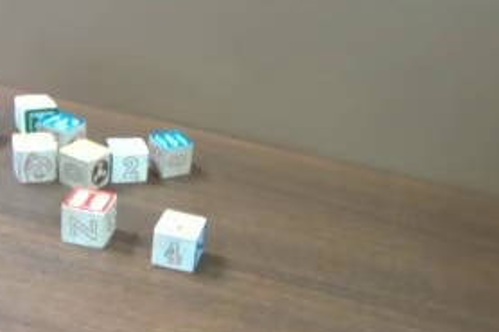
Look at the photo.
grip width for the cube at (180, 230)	3.5 cm
